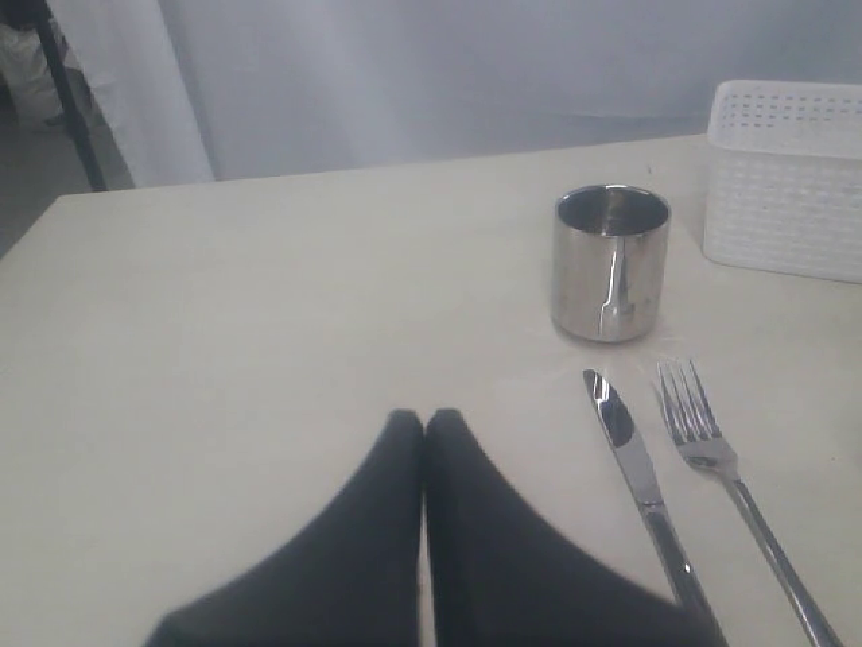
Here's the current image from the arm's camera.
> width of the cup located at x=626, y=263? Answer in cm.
Around 6.5 centimetres
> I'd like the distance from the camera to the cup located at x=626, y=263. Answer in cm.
Around 38.5 centimetres
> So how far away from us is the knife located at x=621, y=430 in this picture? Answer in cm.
Around 35.6 centimetres
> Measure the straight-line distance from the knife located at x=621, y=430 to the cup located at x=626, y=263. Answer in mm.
Around 96 millimetres
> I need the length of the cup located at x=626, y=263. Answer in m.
Around 0.104 metres
